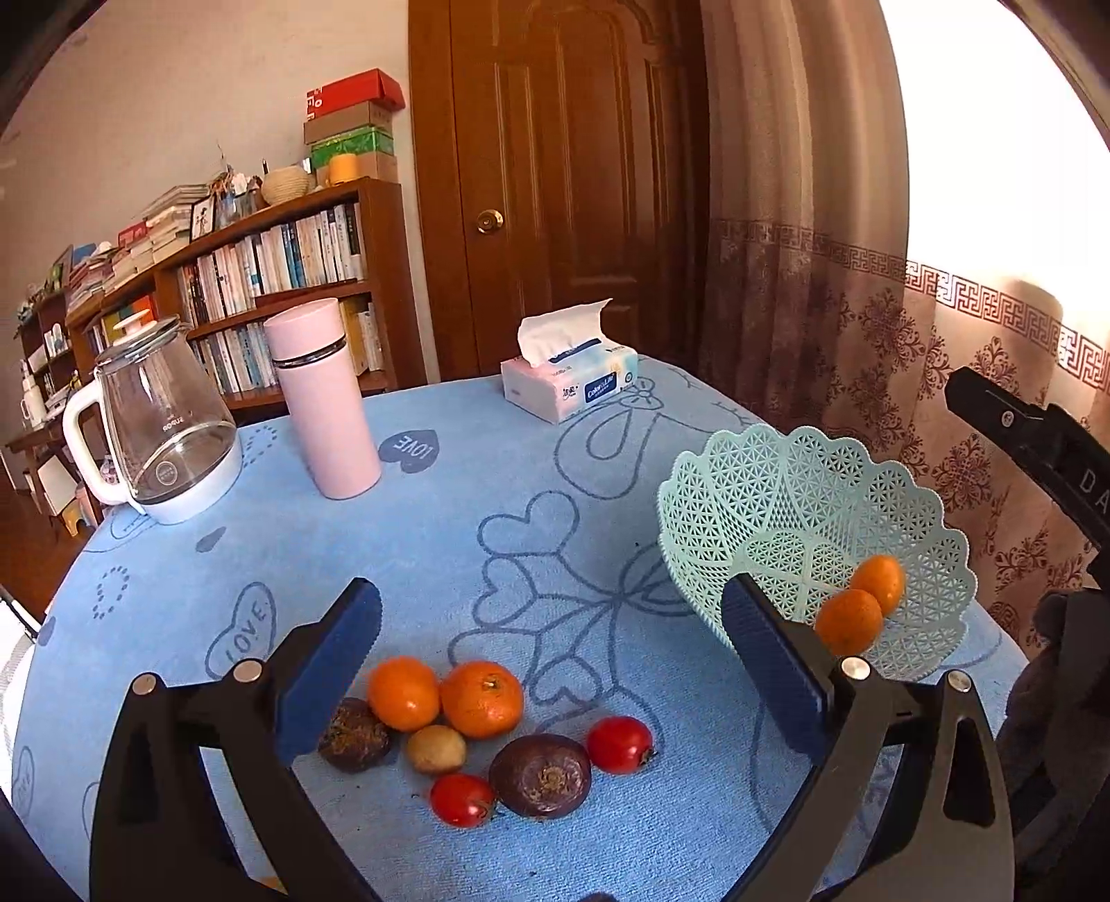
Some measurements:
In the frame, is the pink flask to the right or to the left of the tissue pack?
left
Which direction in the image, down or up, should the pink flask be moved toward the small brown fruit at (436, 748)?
down
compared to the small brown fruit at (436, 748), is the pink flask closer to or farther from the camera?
farther
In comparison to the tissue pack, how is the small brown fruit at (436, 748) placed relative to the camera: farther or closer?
closer
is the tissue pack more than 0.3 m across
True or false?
False
